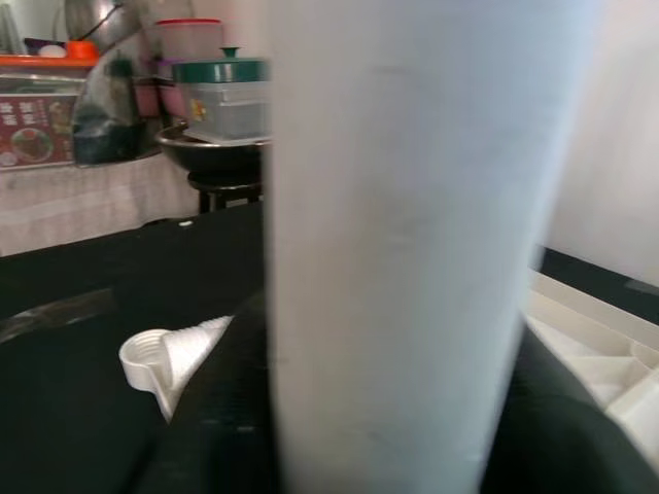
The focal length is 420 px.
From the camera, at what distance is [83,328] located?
20.99 inches

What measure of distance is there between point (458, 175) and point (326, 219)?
0.02 meters

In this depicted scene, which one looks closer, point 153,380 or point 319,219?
point 319,219

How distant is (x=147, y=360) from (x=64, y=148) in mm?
823

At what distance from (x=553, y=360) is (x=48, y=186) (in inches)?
47.53

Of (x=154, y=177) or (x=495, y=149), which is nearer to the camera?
(x=495, y=149)

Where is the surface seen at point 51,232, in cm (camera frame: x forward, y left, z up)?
(105.0, 71.1, 4.3)

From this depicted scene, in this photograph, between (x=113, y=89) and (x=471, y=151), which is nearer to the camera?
(x=471, y=151)

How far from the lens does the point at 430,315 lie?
6.3cm

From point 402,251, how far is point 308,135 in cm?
2.2

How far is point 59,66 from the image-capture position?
95.5 centimetres

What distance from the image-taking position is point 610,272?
0.64m

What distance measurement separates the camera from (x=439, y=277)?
62 millimetres

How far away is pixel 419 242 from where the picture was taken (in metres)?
0.06

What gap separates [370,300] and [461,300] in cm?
1.4

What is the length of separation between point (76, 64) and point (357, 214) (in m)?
1.17

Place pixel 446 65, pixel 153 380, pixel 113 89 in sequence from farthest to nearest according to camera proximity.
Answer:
pixel 113 89, pixel 153 380, pixel 446 65

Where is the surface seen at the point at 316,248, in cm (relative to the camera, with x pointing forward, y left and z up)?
(6.5, 0.2, 0.0)

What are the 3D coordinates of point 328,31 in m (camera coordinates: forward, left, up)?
(0.054, 0.000, 0.029)

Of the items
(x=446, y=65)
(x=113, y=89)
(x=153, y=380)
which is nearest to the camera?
(x=446, y=65)

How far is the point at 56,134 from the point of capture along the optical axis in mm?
996

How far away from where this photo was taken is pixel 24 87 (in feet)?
3.08

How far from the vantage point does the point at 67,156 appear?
1024 millimetres
